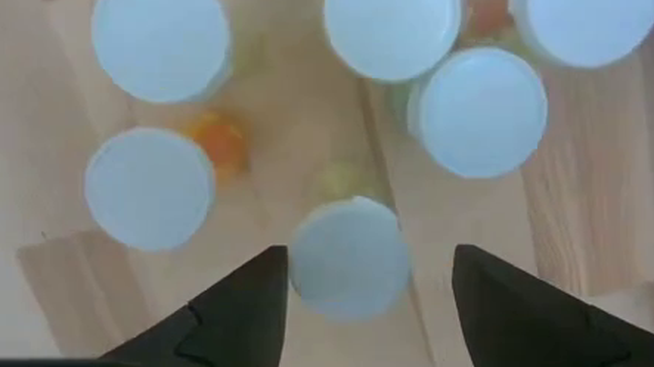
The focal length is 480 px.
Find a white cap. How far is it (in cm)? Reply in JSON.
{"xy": [149, 173], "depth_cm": 9.8}
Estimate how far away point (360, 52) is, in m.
0.092
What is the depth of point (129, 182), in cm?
9.8
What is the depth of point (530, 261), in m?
0.170
